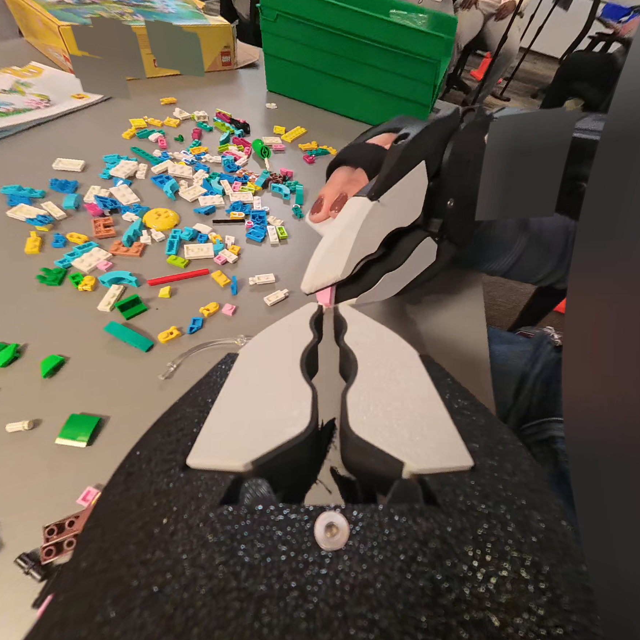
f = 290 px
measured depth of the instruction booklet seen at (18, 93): 0.384 m.
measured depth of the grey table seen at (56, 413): 0.178 m.
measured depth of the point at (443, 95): 2.970 m.
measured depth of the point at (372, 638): 0.038 m.
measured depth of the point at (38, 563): 0.136 m.
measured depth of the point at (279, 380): 0.085 m.
